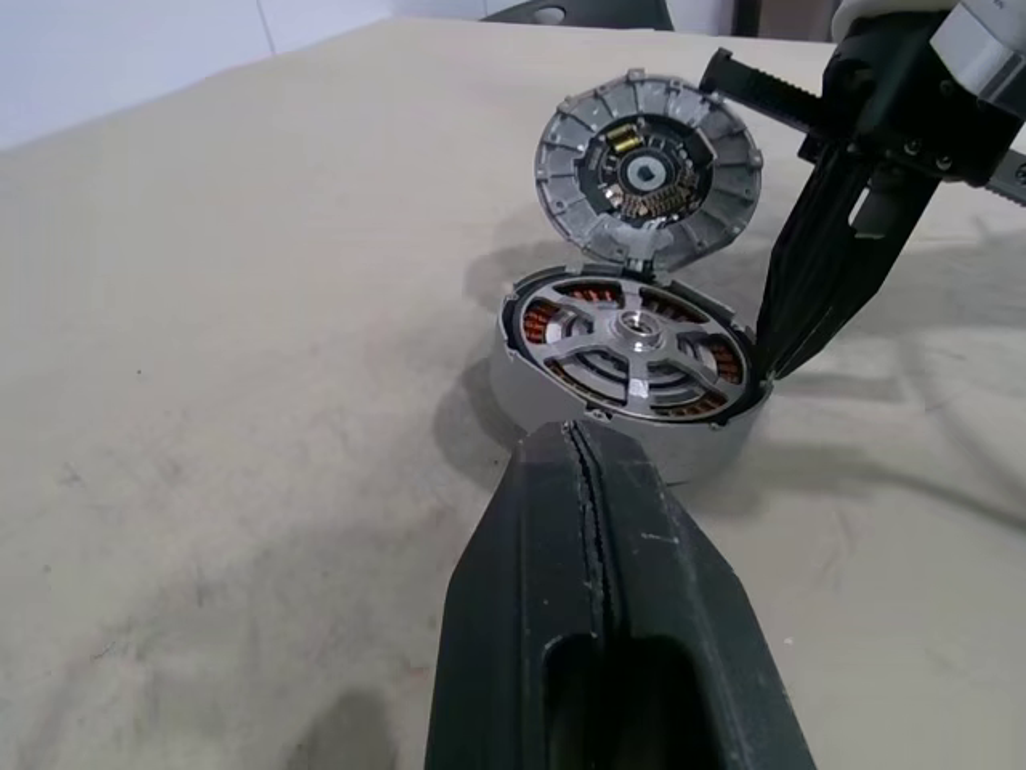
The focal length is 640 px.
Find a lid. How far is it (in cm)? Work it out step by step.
Location: (646, 167)
Edges: (549, 217), (744, 127)
Apparent span = √((744 − 549)² + (217 − 127)²) = 215 px
Actual span ≈ 7.6 cm
Distance = focal length × actual span / apparent span = 640 × 7.6 / 215 = 22.6 cm
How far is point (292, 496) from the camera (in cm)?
20.6
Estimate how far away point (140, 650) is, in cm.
16.9
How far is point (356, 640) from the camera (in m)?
0.17
